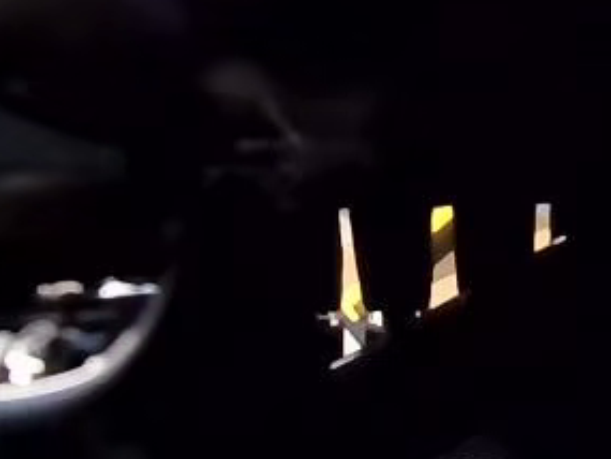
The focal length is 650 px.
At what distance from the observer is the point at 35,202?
0.068m

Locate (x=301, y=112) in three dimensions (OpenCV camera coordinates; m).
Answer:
(0.000, -0.009, 0.057)

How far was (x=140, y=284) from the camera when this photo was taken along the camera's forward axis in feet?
0.213

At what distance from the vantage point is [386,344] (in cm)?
9.8

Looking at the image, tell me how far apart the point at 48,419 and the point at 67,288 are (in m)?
0.017

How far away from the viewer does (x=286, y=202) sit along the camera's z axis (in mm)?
65

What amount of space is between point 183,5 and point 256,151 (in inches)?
0.52

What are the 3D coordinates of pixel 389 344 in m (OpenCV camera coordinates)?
(0.013, 0.018, 0.098)

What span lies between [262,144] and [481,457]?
0.246ft

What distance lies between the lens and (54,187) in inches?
2.62

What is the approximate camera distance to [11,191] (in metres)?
0.068

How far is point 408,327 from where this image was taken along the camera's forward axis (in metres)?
0.098

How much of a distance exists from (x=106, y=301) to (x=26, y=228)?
0.037ft

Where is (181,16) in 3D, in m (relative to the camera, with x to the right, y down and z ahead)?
(-0.009, -0.015, 0.053)

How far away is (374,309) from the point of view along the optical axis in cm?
9.9

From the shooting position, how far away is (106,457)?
0.188 ft

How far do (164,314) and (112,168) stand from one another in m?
0.015
